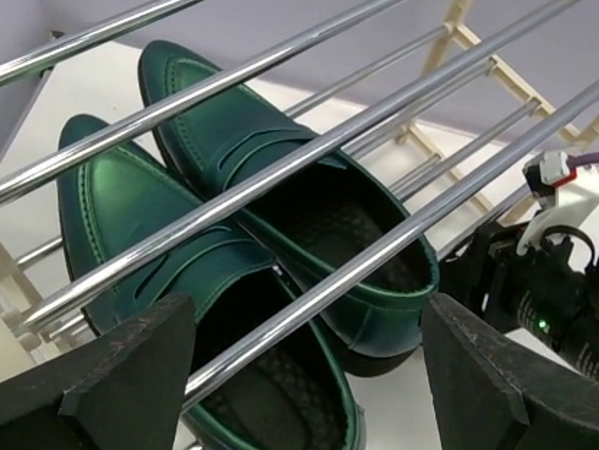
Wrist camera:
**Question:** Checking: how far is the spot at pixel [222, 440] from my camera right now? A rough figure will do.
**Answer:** 27 centimeters

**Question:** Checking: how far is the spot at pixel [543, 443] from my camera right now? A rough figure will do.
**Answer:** 7 centimeters

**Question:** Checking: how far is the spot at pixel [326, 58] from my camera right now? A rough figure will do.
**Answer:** 69 centimeters

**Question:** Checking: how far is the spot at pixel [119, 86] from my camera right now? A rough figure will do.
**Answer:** 71 centimeters

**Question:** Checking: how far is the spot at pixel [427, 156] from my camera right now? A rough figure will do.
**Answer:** 71 centimeters

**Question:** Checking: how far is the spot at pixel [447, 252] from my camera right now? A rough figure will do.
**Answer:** 46 centimeters

